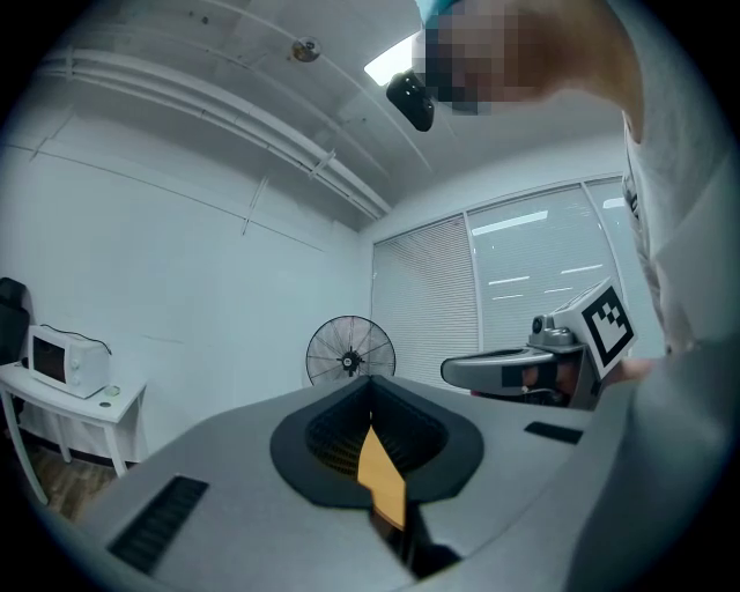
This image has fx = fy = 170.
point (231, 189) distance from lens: 1.16 metres
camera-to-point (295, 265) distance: 1.60 metres
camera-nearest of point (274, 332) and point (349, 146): Point (274, 332)
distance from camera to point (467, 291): 1.30 metres
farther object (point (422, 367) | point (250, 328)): Point (422, 367)
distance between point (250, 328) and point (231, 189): 1.23 metres
